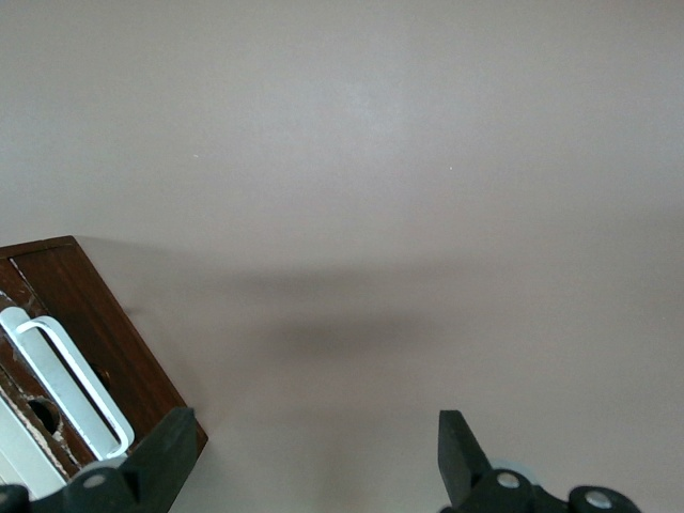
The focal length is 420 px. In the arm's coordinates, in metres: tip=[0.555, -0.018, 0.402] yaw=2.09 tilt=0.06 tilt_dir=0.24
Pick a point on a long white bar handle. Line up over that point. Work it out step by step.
Long white bar handle: at (22, 328)
Spot straight below the gripper: (338, 235)
Error right in the image ≈ -0.313 m
Error up in the image ≈ -0.066 m
Image right, in the arm's axes = (cos(yaw), sin(yaw)) = (cos(2.09), sin(2.09)) = (-0.496, 0.868)
Image up, in the arm's axes = (-sin(yaw), cos(yaw)) = (-0.868, -0.496)
Move = error right × image right + error up × image up = -0.313 × (-0.496, 0.868) + (-0.066) × (-0.868, -0.496) = (0.213, -0.239) m
Goal = tip + move = (0.555, -0.018) + (0.213, -0.239) = (0.768, -0.257) m
Length of the move = √(0.213² + (-0.239)²) = 0.320 m
Already lined up (within 0.02 m)? 0.320 ≥ 0.02, so no
